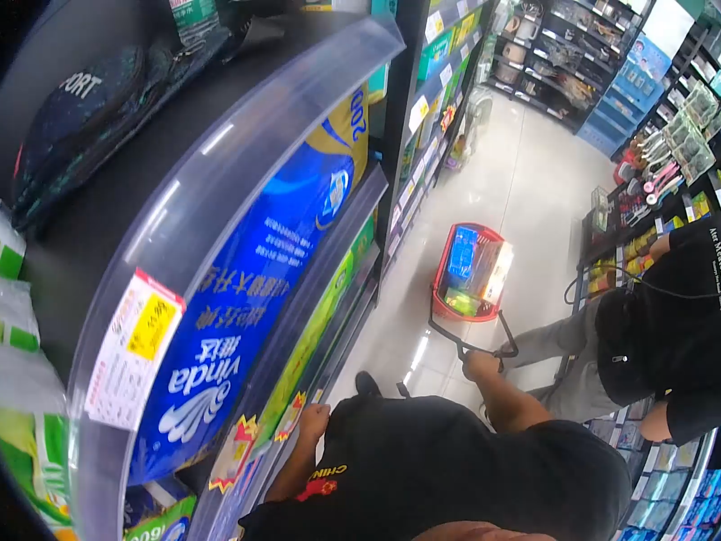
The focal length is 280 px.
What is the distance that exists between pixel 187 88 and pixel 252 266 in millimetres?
185

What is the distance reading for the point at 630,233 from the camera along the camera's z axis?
39.91 inches

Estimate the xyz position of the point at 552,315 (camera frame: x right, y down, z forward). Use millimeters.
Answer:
(1243, 304, 1482)

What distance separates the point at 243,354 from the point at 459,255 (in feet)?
3.449

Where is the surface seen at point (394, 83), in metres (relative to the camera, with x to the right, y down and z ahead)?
(0.040, -0.249, 0.310)

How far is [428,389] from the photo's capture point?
139.5cm

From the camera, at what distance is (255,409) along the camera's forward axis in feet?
1.120

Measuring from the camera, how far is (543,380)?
1362mm

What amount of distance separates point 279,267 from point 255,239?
0.074 meters

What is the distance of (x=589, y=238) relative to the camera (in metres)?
1.479

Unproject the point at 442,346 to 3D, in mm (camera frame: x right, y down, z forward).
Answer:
(489, 465, 1591)

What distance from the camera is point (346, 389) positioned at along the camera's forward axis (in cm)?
131.6

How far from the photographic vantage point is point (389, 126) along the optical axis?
1.264 ft

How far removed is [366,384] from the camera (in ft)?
4.297

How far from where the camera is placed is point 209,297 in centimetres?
21.3
